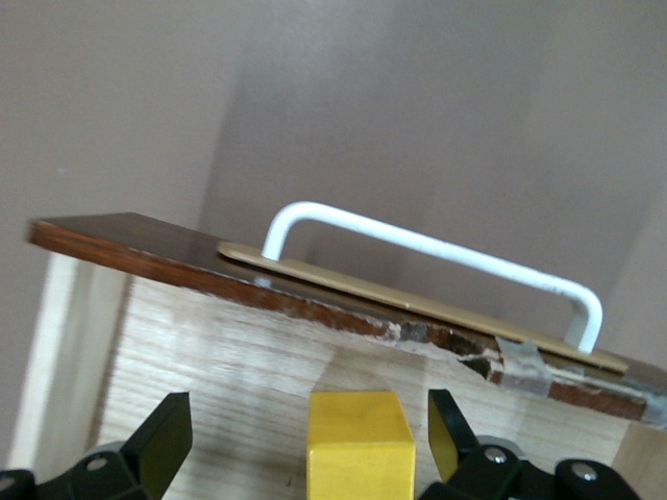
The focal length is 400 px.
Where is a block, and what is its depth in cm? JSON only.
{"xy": [360, 445], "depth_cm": 18.2}
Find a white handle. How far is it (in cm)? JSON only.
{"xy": [439, 249], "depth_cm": 18.8}
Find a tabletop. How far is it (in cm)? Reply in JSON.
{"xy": [418, 114], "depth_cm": 31.3}
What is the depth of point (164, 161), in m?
0.32
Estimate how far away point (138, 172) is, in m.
0.32
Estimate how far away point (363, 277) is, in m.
0.34
